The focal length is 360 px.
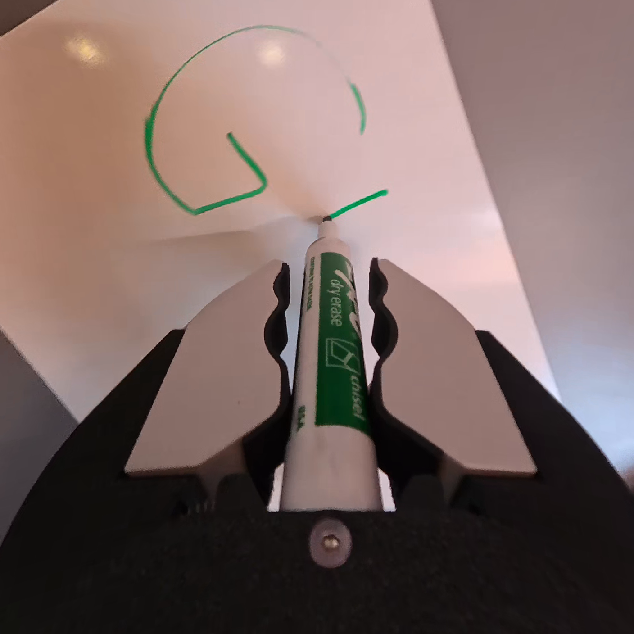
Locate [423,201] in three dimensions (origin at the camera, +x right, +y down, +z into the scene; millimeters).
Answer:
(46, -50, 150)

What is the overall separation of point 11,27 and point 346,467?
0.192 m

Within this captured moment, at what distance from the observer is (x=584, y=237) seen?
15.3cm

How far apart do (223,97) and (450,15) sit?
91mm

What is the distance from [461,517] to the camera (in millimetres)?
54

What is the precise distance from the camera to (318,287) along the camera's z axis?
0.354 ft

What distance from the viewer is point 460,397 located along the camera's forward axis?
2.98 inches

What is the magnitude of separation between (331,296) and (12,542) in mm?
77

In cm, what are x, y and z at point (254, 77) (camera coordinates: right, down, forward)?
(-2.4, -9.3, 13.4)

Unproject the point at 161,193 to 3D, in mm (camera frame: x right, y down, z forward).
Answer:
(-66, -53, 153)

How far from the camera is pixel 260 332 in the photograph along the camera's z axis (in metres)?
0.094

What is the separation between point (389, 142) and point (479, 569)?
139mm

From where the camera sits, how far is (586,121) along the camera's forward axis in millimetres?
135

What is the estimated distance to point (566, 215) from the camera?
150mm

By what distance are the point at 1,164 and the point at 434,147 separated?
0.179 meters

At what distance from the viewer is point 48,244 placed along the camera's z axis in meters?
0.164

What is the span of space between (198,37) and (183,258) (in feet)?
0.285

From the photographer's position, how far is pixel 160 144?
0.146 m
